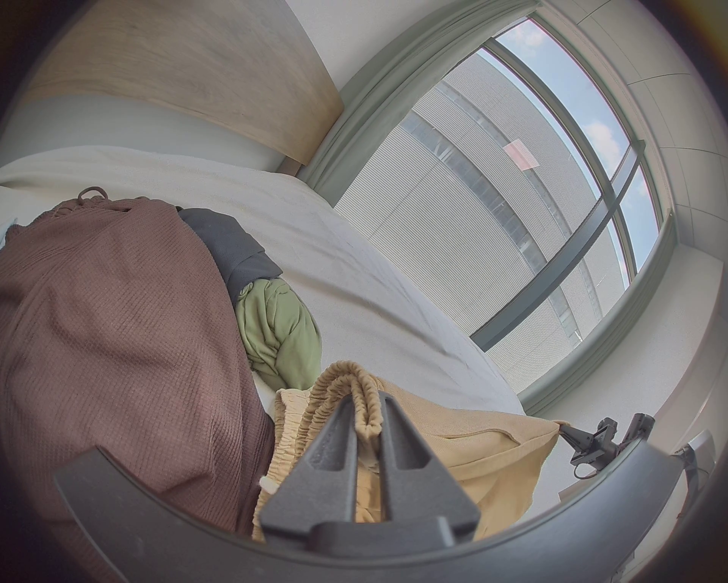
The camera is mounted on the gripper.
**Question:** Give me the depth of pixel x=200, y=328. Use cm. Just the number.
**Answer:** 12.0

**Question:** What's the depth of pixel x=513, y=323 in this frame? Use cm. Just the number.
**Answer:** 113.1

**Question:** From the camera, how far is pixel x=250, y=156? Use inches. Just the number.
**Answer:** 24.4

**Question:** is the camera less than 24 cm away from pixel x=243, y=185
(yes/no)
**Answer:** No

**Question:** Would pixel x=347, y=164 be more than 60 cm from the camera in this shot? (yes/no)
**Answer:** Yes

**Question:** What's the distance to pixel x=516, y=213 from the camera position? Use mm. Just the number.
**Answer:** 1000

